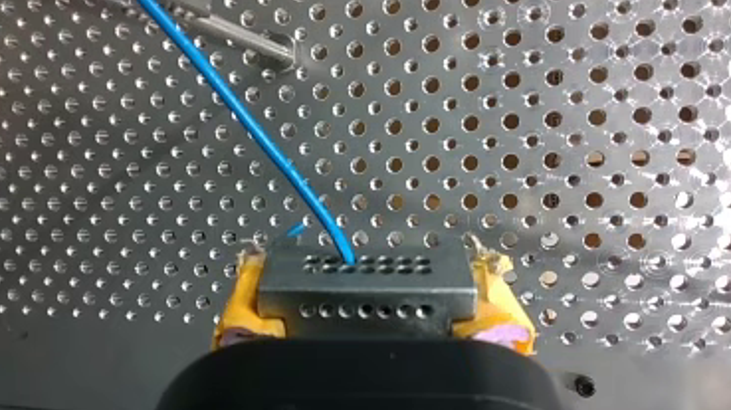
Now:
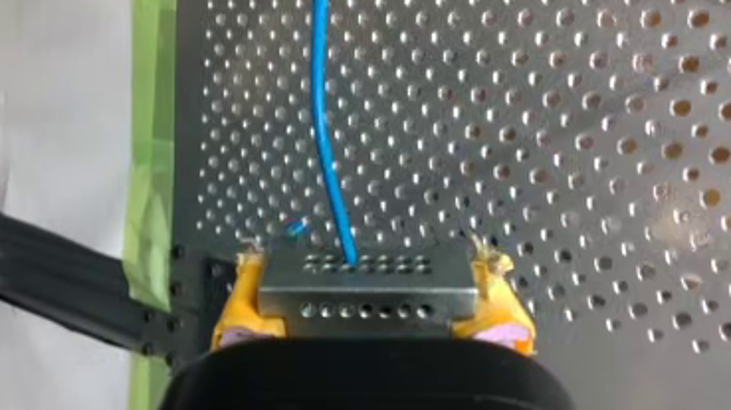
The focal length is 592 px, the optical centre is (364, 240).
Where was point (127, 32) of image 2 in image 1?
out of view
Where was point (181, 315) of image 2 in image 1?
out of view
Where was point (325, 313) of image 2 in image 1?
moved
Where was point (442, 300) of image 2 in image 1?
moved
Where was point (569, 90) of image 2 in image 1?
[144, 129]
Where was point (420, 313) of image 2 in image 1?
moved
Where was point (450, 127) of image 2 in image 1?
[60, 171]
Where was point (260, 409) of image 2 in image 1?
on the gripper
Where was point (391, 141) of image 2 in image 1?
[13, 190]
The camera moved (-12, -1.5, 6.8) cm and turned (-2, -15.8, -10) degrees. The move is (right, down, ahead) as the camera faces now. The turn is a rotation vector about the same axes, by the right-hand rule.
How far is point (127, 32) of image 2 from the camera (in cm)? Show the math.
Match in image 1: out of view, so can't triangulate
Estimated depth ≈ 47.5 cm
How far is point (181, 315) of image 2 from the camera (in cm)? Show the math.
Match in image 1: out of view, so can't triangulate
Estimated depth ≈ 47.6 cm
